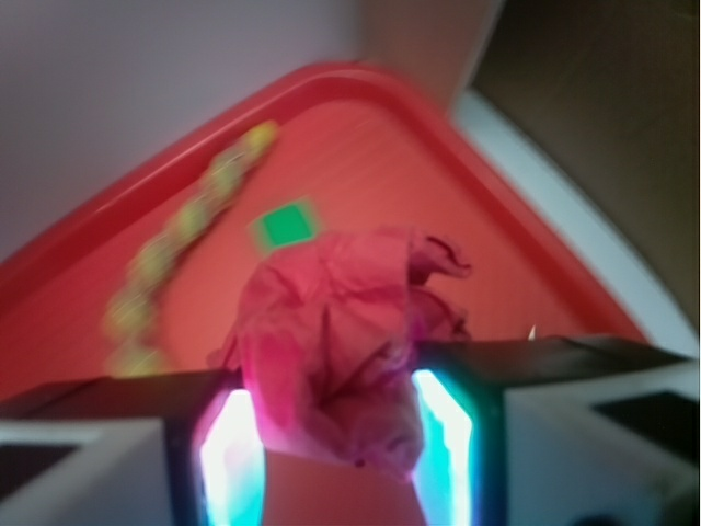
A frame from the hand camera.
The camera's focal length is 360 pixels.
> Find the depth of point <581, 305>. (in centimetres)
About 17.4 centimetres.
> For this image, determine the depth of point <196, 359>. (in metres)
About 0.183 metres.
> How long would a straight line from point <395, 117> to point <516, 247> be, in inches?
About 3.9 inches.
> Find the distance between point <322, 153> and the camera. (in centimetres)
About 20.9 centimetres.
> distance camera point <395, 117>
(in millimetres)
About 209 millimetres.
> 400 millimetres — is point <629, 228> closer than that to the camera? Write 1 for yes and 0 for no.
1
